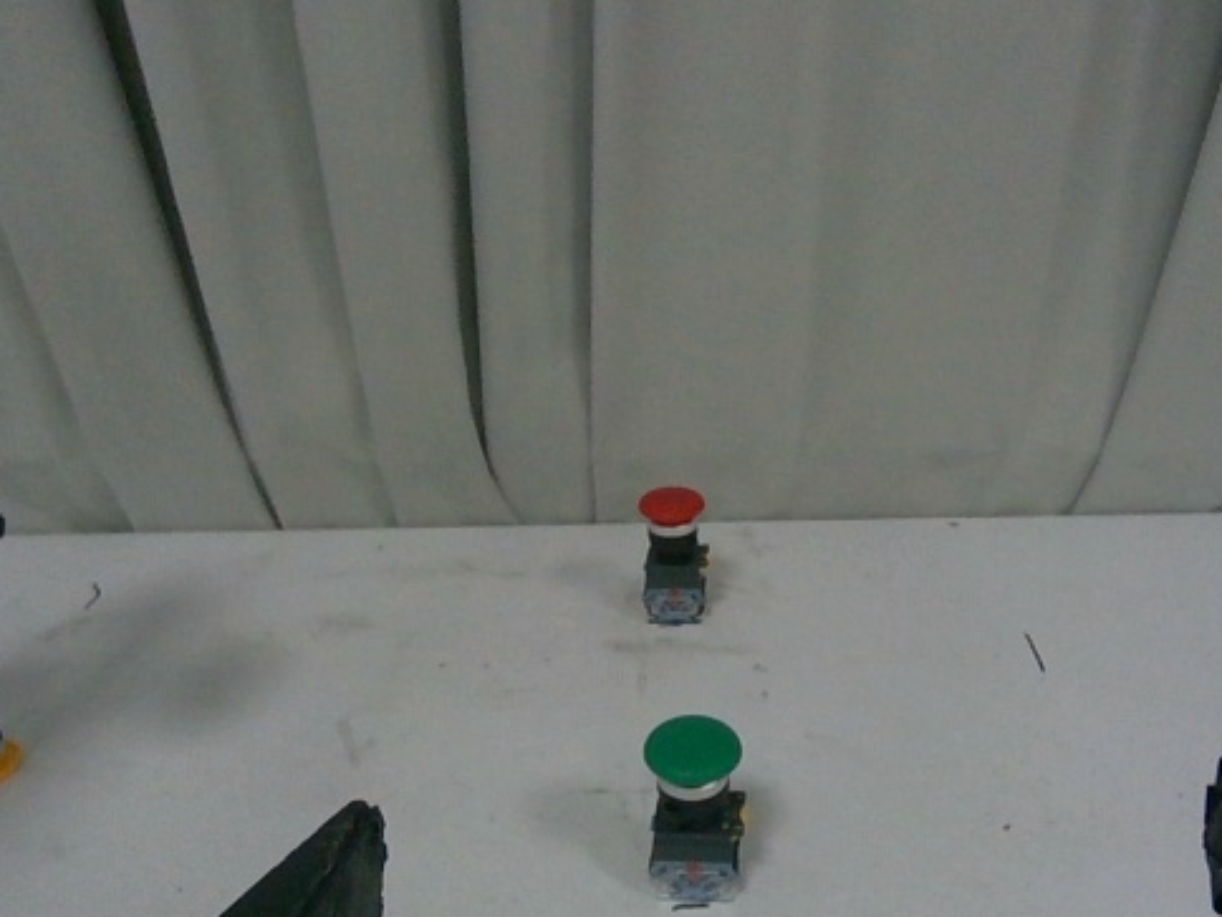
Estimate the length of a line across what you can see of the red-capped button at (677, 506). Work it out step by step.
Actual size ≈ 3.6 cm
Endpoints: (640, 506), (703, 506)
Size in the image = 703 − 640 = 63 px
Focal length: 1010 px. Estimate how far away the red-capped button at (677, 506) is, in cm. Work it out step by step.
Depth = focal length × actual size / size in the image = 1010 × 3.6 / 63 = 57.7 cm
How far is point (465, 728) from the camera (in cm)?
52.2
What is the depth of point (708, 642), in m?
0.580
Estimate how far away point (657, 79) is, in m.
0.527
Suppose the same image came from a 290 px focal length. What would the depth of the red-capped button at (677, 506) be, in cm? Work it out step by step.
Depth = focal length × actual size / size in the image = 290 × 3.6 / 63 = 16.6 cm
